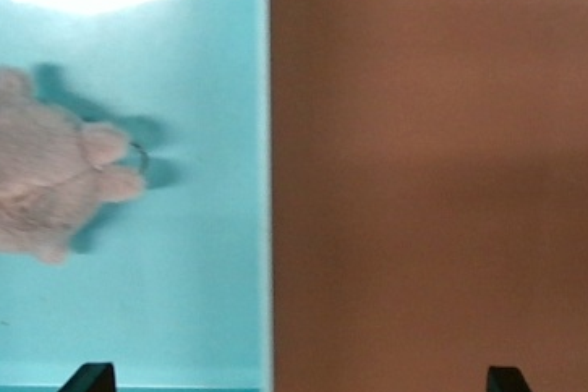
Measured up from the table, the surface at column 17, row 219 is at 2.6 in.
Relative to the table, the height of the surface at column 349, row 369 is 0.0 in.
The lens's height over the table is 14.6 in.
